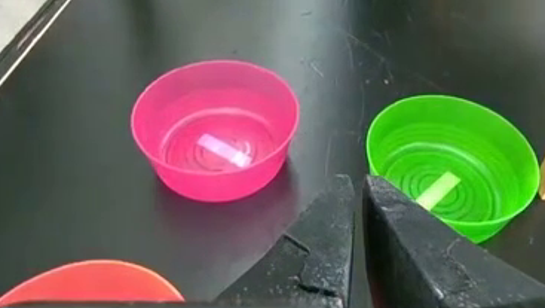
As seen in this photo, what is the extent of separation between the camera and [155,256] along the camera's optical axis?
34.1 cm

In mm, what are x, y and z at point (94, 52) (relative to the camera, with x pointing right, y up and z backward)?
(-177, 102, -498)

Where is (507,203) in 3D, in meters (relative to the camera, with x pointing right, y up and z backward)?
(0.170, -0.036, -0.338)

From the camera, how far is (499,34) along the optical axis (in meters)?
0.512

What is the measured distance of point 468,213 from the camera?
1.123 ft

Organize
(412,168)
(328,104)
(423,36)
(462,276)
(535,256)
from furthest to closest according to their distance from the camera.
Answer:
(423,36) → (328,104) → (412,168) → (535,256) → (462,276)

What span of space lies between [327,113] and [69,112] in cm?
22.7

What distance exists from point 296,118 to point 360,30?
0.207m

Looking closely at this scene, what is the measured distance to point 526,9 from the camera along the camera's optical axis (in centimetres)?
54.8

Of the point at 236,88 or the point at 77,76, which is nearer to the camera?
the point at 236,88

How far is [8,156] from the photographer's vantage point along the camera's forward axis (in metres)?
0.407

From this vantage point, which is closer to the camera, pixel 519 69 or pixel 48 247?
pixel 48 247

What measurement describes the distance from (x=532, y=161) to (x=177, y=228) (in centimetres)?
25.6

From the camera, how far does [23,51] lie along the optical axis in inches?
19.69

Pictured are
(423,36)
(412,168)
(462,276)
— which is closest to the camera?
(462,276)

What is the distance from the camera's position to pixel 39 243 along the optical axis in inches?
13.86

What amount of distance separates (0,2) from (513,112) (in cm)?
232.1

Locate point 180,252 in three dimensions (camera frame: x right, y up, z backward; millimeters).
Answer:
(-61, -66, -343)

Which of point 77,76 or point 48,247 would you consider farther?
point 77,76

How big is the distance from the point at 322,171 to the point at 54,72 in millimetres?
280

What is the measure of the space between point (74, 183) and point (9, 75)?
0.165 meters

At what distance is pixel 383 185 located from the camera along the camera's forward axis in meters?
0.099

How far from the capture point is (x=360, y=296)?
31.1 cm
